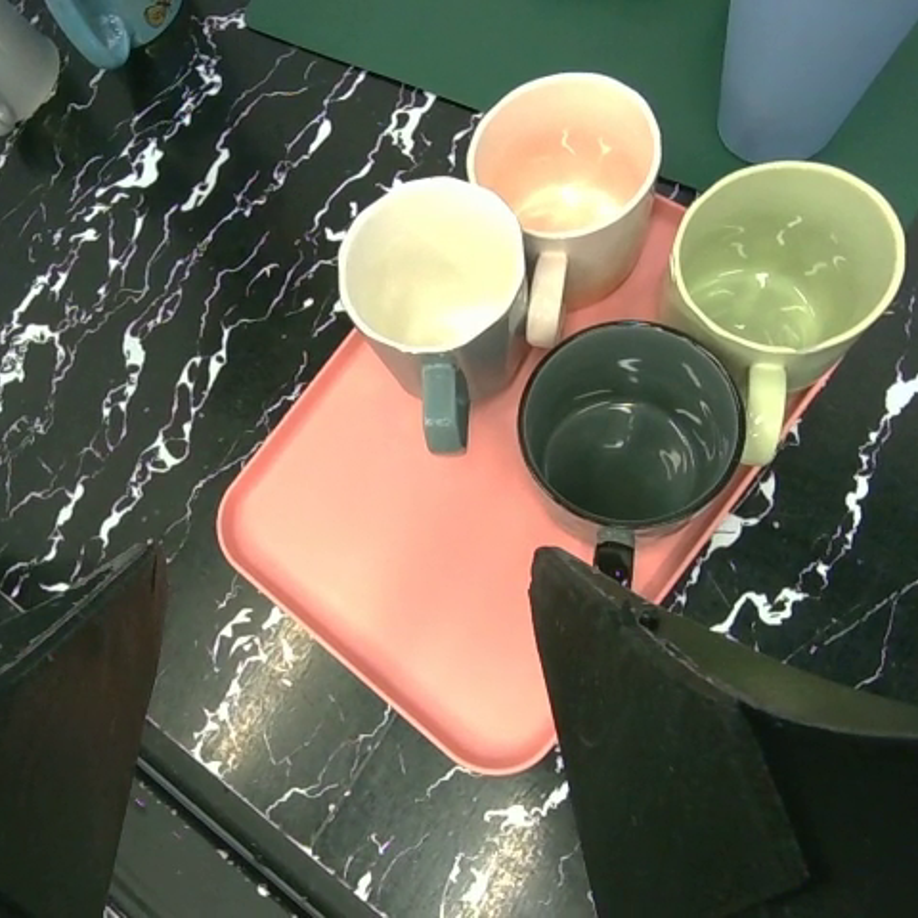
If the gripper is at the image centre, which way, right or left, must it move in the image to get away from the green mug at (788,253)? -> left
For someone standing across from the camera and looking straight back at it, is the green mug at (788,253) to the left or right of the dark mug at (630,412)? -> left
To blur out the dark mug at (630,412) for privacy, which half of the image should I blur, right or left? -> right
